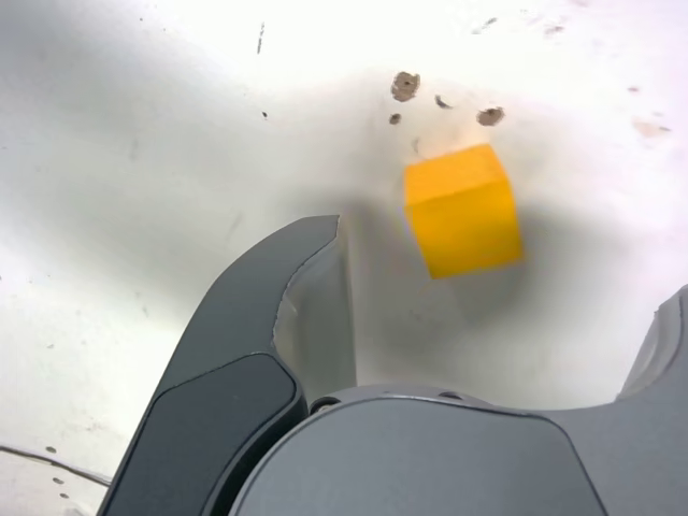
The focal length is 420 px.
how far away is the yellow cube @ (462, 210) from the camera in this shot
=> 16.5 cm
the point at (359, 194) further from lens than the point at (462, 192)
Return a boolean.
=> True
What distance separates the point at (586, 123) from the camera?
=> 18.1 cm
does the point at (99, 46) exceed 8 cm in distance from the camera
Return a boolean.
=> True
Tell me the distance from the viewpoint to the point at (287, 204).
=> 21.9 cm
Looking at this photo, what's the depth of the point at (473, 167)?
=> 17.5 cm
